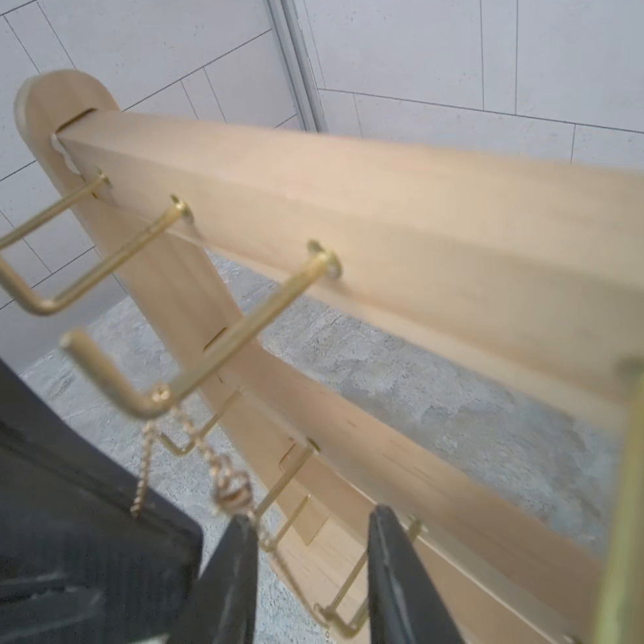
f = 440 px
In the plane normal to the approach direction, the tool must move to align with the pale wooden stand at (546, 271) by 0.8 inches to the right and 2.8 inches up.
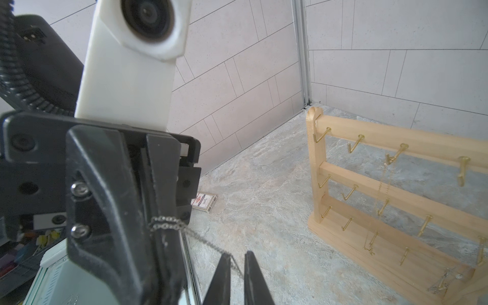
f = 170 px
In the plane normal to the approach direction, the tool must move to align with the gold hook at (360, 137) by 5.9 inches to the right and 0.8 inches up.
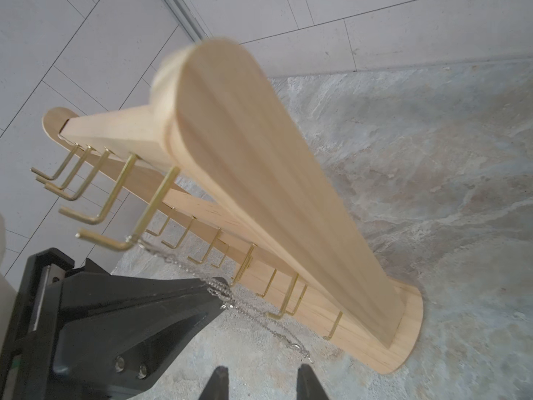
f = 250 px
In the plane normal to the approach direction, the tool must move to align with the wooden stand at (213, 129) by 0.4 inches to the left and 3.2 inches up.
